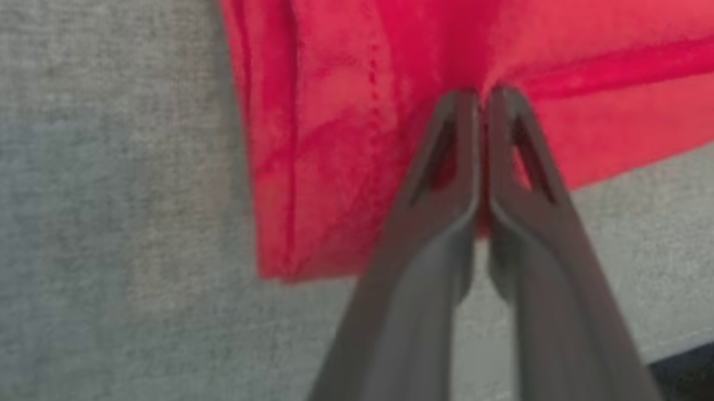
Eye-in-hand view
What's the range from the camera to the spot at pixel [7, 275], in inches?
4

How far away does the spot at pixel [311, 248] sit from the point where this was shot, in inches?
5

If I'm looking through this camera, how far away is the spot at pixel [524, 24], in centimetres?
12

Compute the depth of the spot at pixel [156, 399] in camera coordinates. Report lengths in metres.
0.13

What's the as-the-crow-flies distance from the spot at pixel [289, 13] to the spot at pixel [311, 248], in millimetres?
42

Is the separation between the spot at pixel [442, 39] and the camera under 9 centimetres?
No

